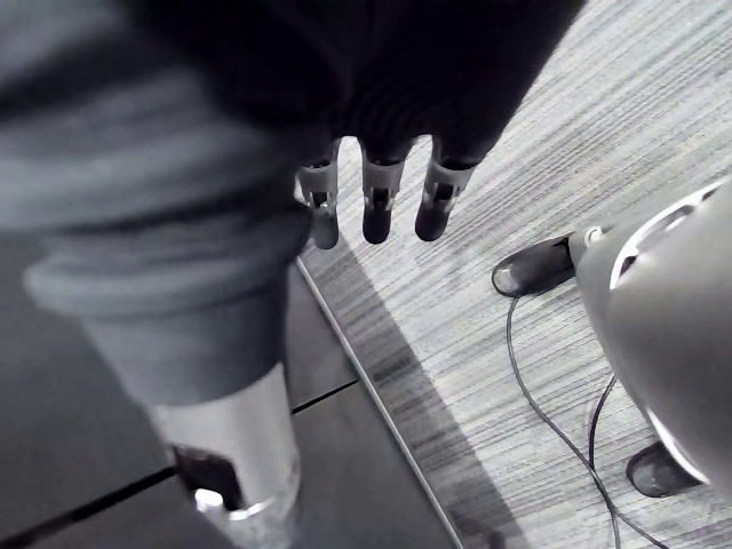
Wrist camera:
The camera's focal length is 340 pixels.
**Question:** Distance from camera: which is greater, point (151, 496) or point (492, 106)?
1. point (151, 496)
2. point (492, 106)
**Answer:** 1

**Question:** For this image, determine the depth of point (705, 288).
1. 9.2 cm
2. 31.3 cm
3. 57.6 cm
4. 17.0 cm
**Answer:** 4

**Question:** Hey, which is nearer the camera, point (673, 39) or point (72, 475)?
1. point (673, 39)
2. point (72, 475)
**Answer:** 2

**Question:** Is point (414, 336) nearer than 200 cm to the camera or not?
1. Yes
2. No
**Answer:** 1

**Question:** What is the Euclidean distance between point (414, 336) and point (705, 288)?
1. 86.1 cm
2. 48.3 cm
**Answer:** 2

